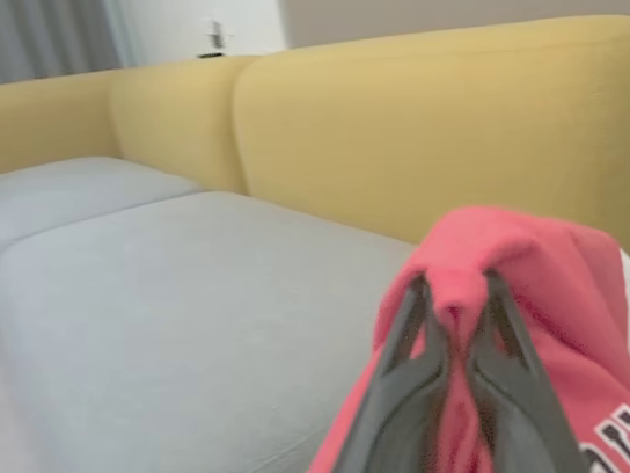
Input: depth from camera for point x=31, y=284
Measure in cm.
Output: 111.6cm
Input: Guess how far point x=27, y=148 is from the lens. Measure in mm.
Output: 2596mm
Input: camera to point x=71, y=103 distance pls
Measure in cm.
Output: 260.1cm
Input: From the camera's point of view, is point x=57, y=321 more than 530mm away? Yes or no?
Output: yes
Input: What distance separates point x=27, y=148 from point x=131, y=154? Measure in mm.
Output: 409mm
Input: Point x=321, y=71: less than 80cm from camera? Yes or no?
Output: no
